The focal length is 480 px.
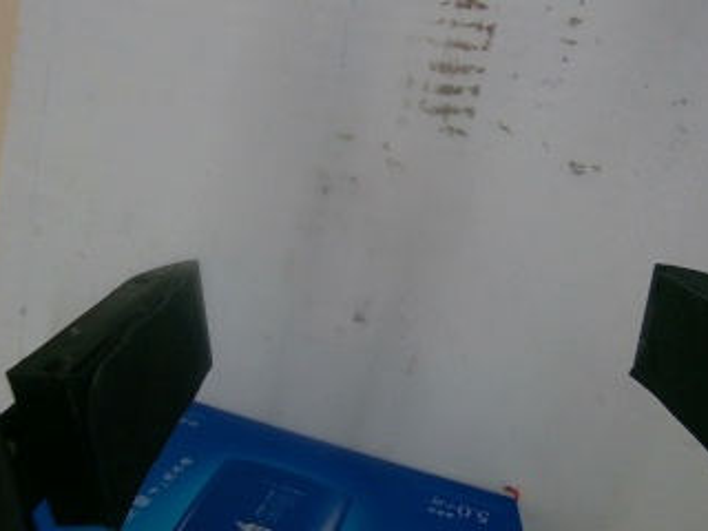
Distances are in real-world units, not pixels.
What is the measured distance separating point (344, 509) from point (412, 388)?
0.077m

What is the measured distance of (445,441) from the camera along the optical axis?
27.7 cm

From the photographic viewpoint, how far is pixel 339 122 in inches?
10.59

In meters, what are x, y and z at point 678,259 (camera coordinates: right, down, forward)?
(0.171, -0.003, 0.245)

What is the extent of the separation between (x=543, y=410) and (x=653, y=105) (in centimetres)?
17.3

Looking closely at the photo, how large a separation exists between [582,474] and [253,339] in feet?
0.674

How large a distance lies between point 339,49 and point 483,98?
0.083 meters

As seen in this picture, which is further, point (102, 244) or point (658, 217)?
point (102, 244)

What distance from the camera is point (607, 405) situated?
258 millimetres

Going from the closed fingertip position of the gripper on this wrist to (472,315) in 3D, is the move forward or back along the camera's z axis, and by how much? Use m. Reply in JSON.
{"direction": "forward", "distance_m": 0.153}

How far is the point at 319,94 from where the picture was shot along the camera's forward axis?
0.269m

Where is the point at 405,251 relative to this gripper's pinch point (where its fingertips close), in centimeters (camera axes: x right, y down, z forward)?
(1.5, -1.6, 15.7)

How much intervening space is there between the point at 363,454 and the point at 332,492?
46mm

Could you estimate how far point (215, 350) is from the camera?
29.7 centimetres

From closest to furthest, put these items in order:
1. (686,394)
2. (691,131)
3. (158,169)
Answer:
(686,394) < (691,131) < (158,169)

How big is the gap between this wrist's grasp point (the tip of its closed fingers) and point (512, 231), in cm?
16.4

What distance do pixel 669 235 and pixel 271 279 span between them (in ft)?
0.721

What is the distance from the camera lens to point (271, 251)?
0.284m

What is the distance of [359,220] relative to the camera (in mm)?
272

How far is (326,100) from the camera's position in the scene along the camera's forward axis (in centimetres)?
26.9

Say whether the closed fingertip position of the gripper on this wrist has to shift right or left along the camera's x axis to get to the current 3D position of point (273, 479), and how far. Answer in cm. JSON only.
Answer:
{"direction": "left", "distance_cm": 5.4}

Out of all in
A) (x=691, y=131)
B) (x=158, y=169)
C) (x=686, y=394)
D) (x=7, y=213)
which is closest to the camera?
(x=686, y=394)

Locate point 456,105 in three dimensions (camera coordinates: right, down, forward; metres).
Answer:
(0.056, -0.086, 0.257)

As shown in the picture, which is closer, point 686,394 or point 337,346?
point 686,394

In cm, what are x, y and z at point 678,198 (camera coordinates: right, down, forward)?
(16.9, -3.5, 24.2)

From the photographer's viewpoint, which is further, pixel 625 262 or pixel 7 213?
pixel 7 213

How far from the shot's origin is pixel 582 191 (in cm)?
25.0
